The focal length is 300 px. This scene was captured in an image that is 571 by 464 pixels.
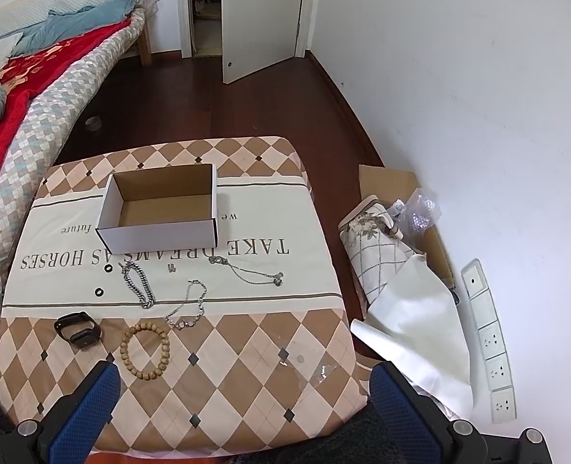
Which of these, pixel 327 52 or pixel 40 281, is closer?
pixel 40 281

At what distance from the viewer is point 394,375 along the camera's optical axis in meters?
0.092

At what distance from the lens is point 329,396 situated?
349mm

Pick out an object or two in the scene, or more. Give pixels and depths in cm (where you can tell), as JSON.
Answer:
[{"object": "power strip", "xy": [488, 341], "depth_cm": 63.1}, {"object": "thin silver bracelet", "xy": [189, 310]}, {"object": "black wristband", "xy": [78, 329], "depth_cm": 34.0}, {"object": "empty white cardboard box", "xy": [160, 210], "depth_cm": 48.4}, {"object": "pendant necklace", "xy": [245, 274]}, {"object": "thick silver chain", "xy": [140, 285]}]

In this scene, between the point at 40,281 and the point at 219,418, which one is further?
the point at 40,281

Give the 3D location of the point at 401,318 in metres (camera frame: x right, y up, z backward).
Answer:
(0.303, -0.210, -0.703)

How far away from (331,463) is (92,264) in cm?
45.9

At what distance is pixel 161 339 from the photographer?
0.357m

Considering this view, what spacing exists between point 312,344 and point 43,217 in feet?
1.818

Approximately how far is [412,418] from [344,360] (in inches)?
13.10

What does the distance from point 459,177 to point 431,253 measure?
261mm

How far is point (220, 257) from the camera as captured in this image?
448 millimetres

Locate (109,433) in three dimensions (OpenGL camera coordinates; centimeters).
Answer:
(-22.2, -25.5, -26.6)

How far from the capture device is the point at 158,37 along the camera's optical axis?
173.8 centimetres

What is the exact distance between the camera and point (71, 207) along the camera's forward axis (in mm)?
468

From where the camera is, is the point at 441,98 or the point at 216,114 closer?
the point at 441,98

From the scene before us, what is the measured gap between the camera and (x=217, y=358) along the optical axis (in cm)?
35.7

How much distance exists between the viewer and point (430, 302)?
2.389ft
